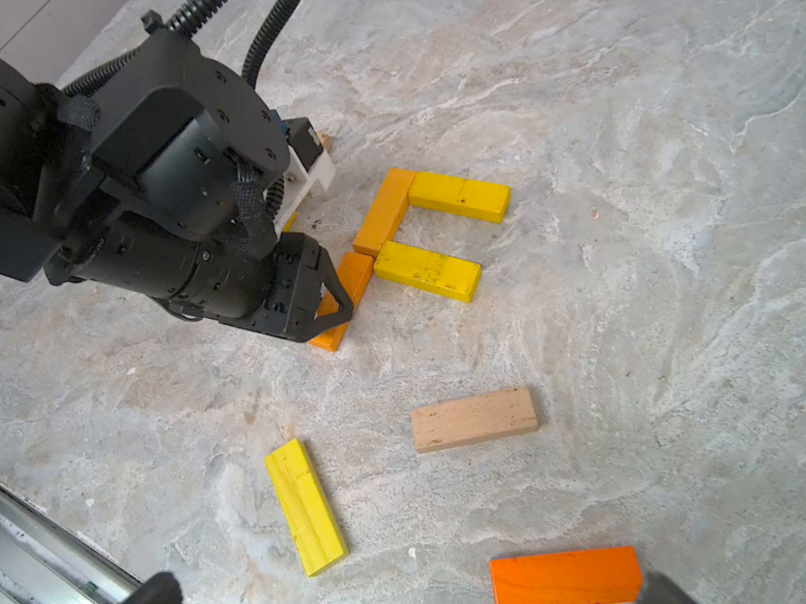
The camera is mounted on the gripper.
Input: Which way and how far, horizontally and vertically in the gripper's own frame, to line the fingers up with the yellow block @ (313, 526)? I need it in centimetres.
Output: 6.4 to the left, then 17.5 down
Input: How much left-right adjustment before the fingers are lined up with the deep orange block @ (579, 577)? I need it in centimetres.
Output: 10.9 to the right
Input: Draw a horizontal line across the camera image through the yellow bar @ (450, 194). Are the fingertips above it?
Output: No
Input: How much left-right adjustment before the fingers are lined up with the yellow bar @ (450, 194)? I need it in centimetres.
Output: 4.2 to the right
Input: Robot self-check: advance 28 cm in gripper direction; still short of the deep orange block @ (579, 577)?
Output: No
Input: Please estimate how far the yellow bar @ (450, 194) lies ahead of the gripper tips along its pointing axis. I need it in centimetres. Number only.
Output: 37.1
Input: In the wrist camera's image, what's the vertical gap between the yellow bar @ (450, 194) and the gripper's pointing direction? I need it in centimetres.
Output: 0.2 up
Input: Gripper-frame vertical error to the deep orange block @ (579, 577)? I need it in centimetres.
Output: 16.9 down
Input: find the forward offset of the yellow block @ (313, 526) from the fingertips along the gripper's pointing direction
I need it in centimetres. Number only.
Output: 17.3
